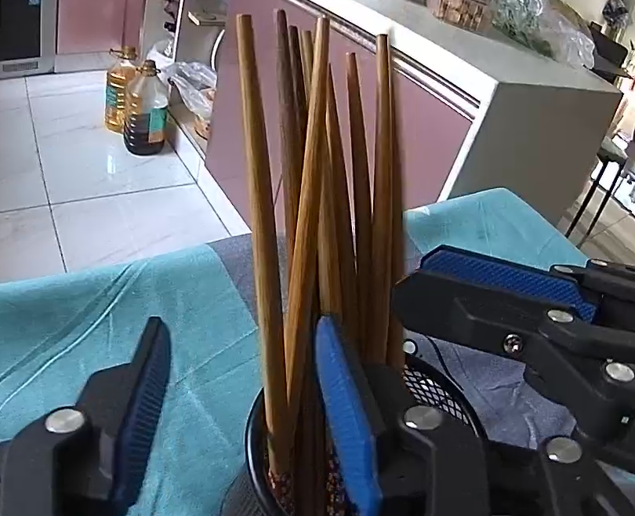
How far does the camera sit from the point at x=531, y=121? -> It's roughly 72.5cm from the lens.
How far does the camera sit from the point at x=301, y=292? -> It's roughly 15.3cm from the lens.
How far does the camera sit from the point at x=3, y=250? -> It's roughly 114.4cm from the lens.
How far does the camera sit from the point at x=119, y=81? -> It's roughly 155.7cm from the lens.
